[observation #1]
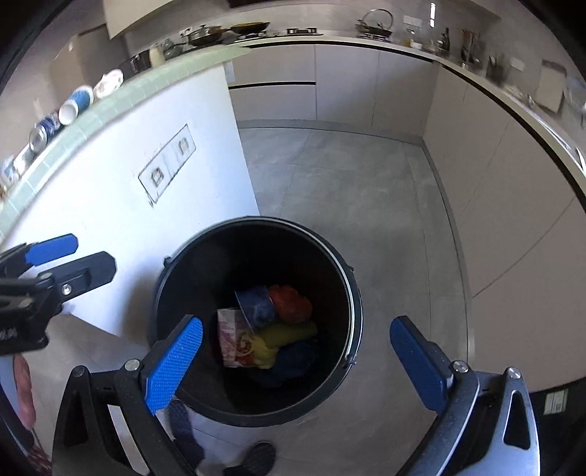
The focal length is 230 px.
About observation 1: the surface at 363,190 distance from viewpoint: 123.0 cm.
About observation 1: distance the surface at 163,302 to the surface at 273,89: 173.1 cm.
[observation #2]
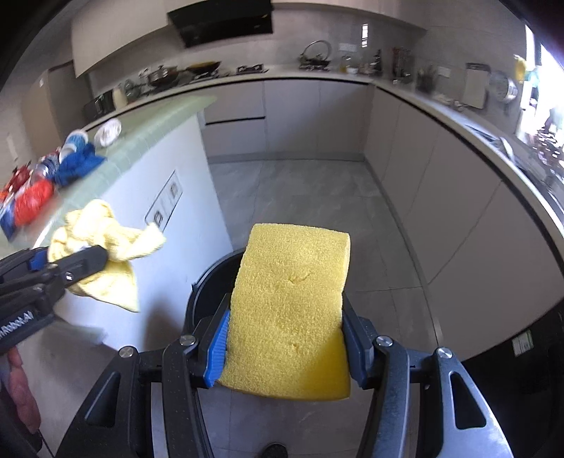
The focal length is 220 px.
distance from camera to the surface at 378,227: 130.4 cm.
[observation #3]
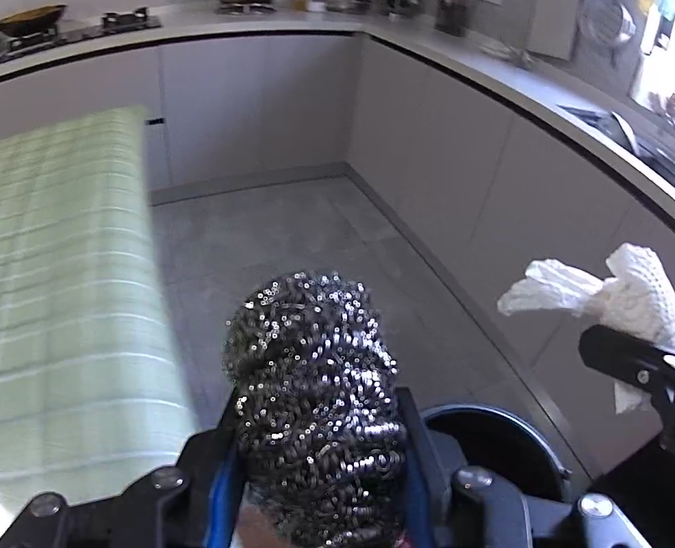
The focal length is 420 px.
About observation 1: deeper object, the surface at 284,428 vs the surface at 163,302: The surface at 284,428.
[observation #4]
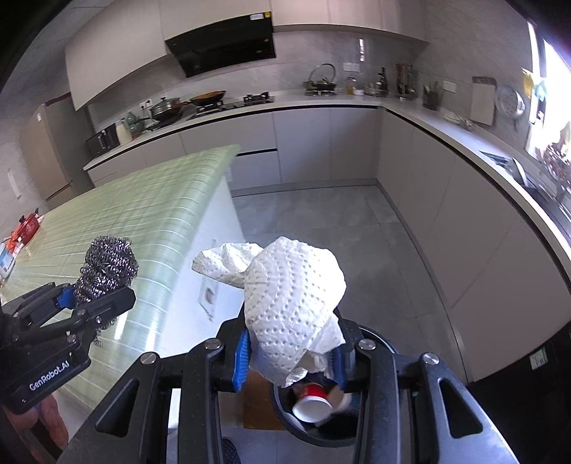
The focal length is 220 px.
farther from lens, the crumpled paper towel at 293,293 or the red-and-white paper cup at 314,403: The red-and-white paper cup.
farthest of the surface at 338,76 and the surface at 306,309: The surface at 338,76.
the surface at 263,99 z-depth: 150.6 cm.
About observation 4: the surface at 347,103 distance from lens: 136.6 cm.
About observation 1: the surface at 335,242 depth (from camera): 105.2 cm.
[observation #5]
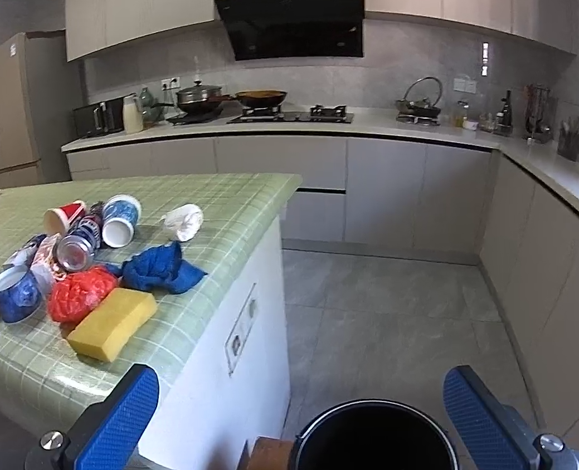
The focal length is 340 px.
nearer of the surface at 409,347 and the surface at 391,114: The surface at 409,347.
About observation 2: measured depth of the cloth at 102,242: 11.0 cm.
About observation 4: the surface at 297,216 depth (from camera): 168.0 cm.
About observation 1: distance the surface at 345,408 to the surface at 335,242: 73.1 cm.
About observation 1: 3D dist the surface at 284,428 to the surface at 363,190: 124.1 cm.
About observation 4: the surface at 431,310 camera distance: 101.8 cm.
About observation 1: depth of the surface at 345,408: 67.0 cm.
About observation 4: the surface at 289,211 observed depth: 174.6 cm.
